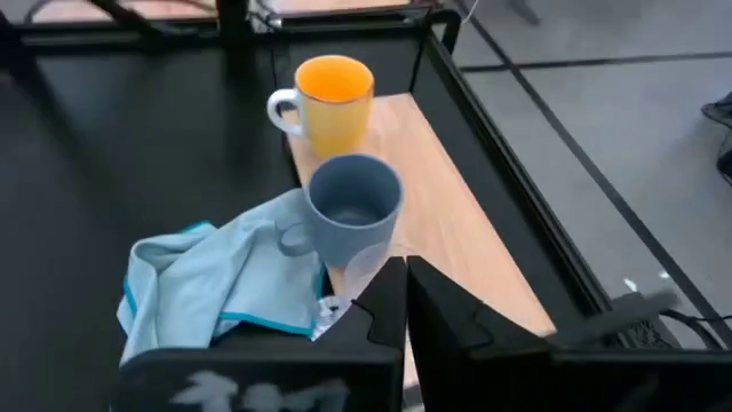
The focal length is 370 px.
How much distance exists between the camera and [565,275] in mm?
451

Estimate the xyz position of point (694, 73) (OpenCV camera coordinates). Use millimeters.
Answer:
(2200, -903, 2468)

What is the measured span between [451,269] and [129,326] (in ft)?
1.05

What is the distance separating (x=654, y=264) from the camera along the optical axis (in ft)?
4.96

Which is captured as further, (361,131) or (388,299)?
(361,131)

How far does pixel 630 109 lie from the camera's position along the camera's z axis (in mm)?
2165

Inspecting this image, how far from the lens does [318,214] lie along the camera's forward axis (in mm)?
305

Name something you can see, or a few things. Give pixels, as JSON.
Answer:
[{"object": "glass cup", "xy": [356, 272]}]

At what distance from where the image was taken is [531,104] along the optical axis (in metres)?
2.10

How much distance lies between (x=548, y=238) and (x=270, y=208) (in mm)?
353

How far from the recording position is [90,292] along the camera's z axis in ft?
1.25

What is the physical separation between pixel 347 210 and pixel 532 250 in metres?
0.25

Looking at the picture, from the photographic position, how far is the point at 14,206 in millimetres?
431

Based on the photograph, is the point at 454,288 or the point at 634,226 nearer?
the point at 454,288

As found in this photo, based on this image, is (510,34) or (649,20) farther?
(649,20)

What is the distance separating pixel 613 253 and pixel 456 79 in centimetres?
130.3

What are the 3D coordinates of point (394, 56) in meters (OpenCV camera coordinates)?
(0.047, -0.286, 0.698)

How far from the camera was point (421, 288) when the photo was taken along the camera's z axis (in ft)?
0.27
